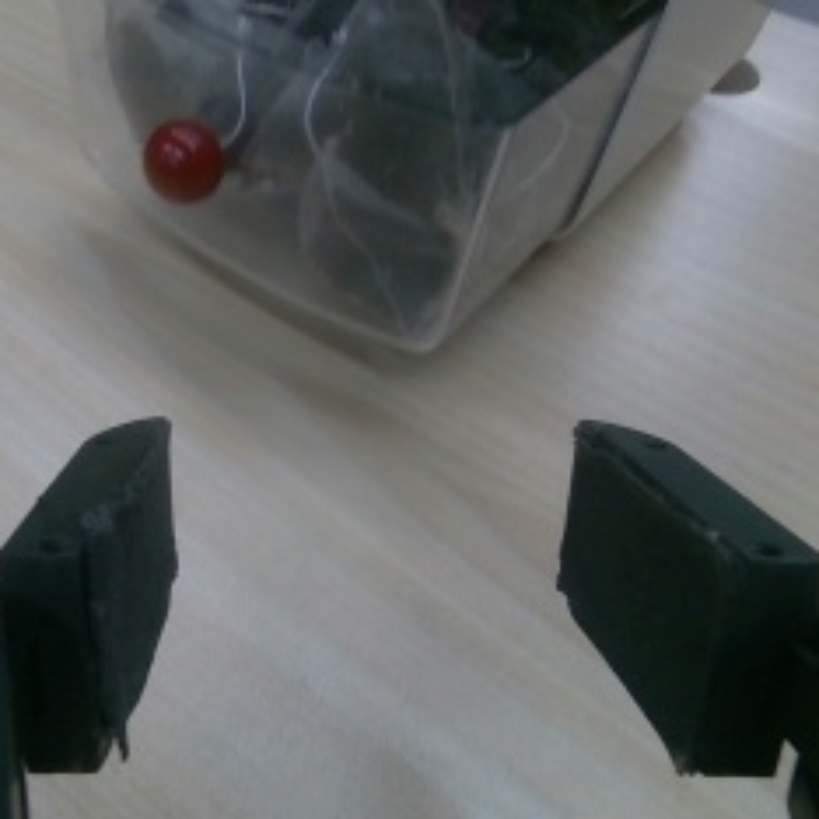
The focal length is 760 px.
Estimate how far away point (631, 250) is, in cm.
24.5
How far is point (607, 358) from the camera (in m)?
0.215
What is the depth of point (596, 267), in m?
0.239
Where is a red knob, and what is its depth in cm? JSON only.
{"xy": [187, 159], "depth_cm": 15.6}
